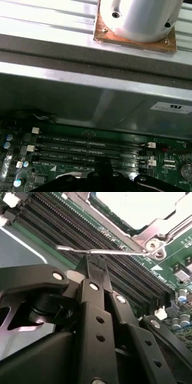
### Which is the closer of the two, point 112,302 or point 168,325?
Of point 112,302 and point 168,325, the lower depth value goes to point 112,302.

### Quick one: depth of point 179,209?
In this image, the depth of point 179,209 is roughly 5.9 inches.

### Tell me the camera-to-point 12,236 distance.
Point 12,236 appears at a camera distance of 7.5 inches.

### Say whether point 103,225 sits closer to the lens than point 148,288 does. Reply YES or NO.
YES

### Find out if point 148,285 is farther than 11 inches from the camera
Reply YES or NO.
NO

